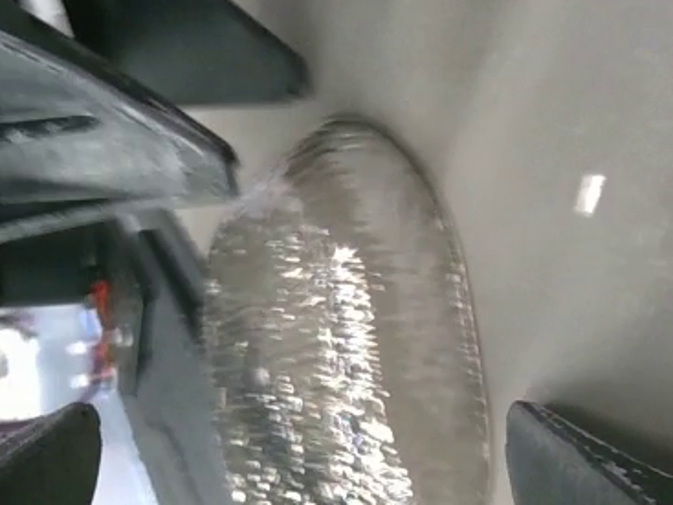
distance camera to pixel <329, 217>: 18.9cm
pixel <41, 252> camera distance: 41.1cm
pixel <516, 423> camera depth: 14.0cm
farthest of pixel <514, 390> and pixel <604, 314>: pixel <514, 390>
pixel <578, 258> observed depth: 13.7cm
